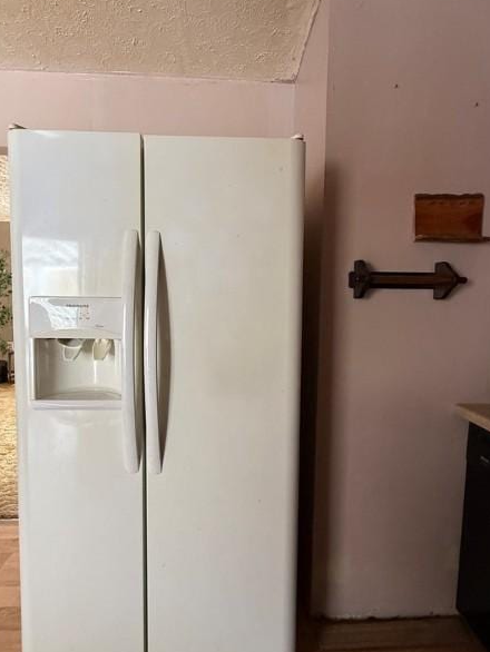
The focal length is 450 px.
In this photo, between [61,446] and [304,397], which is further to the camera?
[304,397]

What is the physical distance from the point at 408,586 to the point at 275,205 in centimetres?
153

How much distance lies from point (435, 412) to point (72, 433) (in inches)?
50.5

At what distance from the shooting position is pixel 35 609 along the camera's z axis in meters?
1.33

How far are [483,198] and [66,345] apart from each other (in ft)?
5.05

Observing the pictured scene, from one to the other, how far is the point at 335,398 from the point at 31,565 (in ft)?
3.68

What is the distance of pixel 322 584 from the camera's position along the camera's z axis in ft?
5.65

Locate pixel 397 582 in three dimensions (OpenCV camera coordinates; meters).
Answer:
(0.58, 0.99, 1.74)

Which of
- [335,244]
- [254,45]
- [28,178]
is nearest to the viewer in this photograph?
[28,178]

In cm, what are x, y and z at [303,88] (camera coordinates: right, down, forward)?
(27, -108, 203)

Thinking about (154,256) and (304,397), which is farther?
(304,397)

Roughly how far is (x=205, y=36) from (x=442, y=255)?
134 centimetres

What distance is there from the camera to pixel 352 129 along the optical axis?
5.24ft

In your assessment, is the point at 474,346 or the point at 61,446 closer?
the point at 61,446

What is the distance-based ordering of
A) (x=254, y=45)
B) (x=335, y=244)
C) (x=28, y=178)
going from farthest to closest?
1. (x=254, y=45)
2. (x=335, y=244)
3. (x=28, y=178)

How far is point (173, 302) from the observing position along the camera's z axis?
1298 millimetres

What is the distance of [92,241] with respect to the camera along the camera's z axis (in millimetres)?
1257

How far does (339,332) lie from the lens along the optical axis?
5.41 feet

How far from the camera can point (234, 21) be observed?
1.78 meters

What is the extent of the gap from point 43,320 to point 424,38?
5.31 feet

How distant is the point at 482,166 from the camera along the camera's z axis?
1632 mm

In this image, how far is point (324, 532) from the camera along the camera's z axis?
1.71 meters

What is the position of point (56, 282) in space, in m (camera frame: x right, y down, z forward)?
(-0.54, -0.13, 1.26)
